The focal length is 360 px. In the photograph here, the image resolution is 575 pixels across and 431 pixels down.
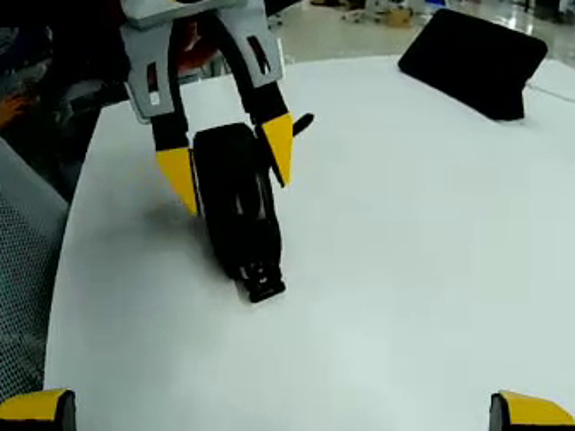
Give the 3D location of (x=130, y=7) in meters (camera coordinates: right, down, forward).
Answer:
(-0.081, -0.108, 0.153)

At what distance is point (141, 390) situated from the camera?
17.9cm

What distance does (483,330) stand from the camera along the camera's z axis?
0.638 ft

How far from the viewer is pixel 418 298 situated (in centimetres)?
21.8

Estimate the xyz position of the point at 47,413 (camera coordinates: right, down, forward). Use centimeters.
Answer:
(-6.7, 5.5, 7.4)

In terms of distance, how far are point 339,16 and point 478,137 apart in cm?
414.9

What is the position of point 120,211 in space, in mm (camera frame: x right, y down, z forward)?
(-150, -4, 302)

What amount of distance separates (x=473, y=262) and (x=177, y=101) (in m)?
0.229

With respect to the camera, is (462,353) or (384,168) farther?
(384,168)

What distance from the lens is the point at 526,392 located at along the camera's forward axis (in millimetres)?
160

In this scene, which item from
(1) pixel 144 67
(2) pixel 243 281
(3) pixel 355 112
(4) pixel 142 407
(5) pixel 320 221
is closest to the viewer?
(4) pixel 142 407

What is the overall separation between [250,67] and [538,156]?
1.059ft

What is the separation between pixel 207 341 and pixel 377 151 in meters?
0.238

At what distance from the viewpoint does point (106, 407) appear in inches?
6.69

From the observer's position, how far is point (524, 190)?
28.8cm

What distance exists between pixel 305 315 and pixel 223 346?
0.053 meters

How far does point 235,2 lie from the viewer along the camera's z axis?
0.624 feet

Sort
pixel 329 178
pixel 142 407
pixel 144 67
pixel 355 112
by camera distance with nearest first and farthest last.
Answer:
1. pixel 142 407
2. pixel 144 67
3. pixel 329 178
4. pixel 355 112

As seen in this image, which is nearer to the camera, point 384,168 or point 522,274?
point 522,274

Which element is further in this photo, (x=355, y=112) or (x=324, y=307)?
(x=355, y=112)

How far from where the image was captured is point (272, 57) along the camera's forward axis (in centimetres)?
21.8

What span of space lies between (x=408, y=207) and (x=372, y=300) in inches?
3.75

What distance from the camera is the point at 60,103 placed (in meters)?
0.960
